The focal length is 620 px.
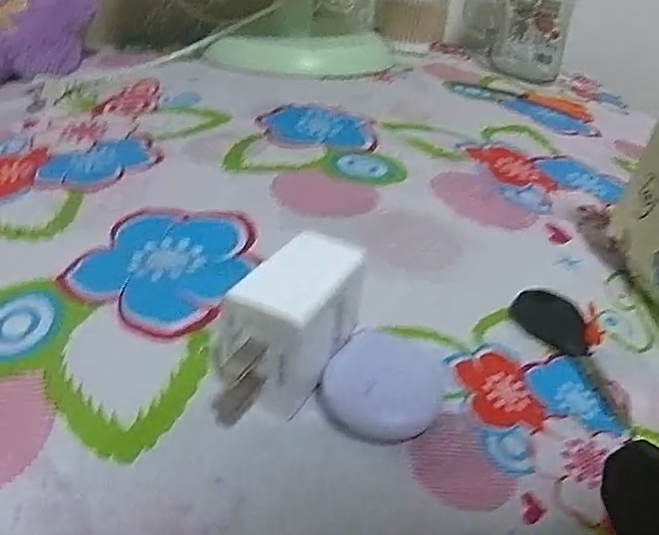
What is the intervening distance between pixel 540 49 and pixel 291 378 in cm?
51.5

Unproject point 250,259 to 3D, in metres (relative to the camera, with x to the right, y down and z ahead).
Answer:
(-0.032, -0.004, 0.255)

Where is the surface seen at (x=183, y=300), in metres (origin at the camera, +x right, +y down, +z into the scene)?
(-0.055, 0.011, 0.228)

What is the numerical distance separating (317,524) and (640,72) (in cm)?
84.9

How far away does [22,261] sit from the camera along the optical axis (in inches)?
9.70

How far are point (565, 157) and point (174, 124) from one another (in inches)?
10.34

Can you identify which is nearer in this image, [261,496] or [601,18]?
[261,496]

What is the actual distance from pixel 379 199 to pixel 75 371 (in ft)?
0.581

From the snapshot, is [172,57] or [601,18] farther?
[601,18]

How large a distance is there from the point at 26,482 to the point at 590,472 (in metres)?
0.174

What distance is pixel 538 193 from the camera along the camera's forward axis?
1.152 feet

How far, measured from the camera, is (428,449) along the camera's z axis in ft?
0.589

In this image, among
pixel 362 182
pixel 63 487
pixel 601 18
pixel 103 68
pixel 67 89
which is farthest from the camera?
pixel 601 18

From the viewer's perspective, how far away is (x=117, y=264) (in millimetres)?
246

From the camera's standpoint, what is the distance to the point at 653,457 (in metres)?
0.093

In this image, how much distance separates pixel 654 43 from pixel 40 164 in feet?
2.610

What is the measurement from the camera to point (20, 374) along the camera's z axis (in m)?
0.189

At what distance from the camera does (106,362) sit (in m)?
0.197

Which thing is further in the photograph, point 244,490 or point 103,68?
point 103,68

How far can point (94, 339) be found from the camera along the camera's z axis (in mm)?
206

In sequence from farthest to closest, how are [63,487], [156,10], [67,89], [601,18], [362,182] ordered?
[601,18]
[156,10]
[67,89]
[362,182]
[63,487]

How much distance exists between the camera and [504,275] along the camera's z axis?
0.267 meters

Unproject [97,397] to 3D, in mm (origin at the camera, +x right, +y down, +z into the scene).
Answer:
(-74, 39, 183)
